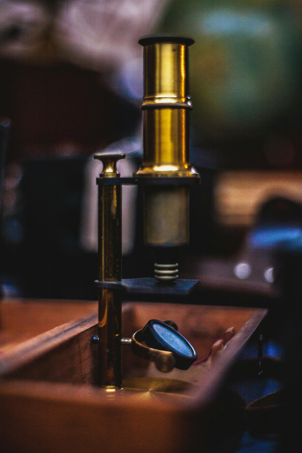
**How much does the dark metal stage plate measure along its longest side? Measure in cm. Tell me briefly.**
5.3 centimetres end to end.

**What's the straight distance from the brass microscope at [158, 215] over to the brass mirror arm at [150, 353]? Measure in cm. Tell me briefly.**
About 7.4 centimetres, straight-line.

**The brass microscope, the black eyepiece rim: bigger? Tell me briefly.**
The bigger one is the brass microscope.

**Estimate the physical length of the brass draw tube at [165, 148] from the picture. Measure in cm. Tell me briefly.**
About 13.1 centimetres, I think.

